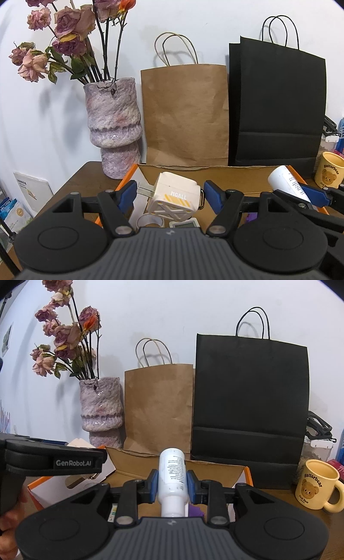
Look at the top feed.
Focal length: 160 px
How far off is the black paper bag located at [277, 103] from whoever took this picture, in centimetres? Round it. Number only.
28

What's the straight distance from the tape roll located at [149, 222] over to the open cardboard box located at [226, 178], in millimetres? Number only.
170

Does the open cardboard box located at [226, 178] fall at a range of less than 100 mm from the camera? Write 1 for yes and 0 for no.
0

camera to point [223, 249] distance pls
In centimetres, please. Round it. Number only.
5

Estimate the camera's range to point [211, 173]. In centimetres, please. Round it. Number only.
30

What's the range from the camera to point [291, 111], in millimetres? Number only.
276

